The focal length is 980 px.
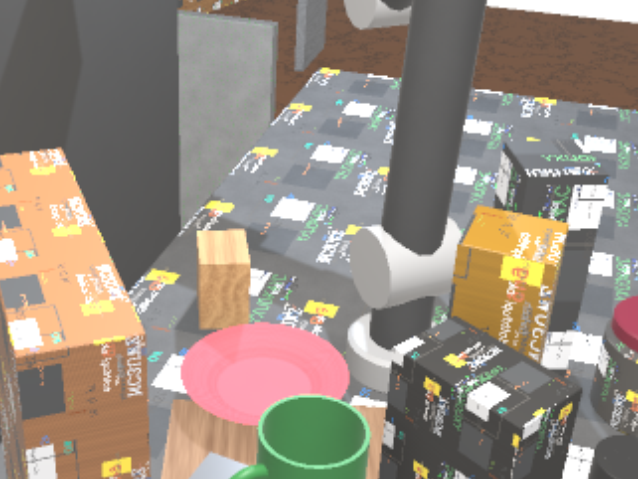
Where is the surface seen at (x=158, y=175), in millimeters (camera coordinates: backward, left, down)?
(-1680, 279, -110)

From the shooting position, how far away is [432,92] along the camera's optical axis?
73.3 centimetres

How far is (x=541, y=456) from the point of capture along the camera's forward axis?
62.0 centimetres

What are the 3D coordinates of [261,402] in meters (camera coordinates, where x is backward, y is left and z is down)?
(-0.836, 0.049, 0.139)

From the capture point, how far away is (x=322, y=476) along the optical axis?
0.622m

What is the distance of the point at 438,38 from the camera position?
0.711 m

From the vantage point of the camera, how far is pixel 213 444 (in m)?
0.792

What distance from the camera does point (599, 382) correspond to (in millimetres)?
843

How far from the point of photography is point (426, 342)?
2.144 ft

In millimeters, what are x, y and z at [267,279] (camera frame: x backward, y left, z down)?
(-1019, 54, 41)

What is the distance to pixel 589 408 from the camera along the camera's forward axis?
2.839ft

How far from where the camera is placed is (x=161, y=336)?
91.7 cm
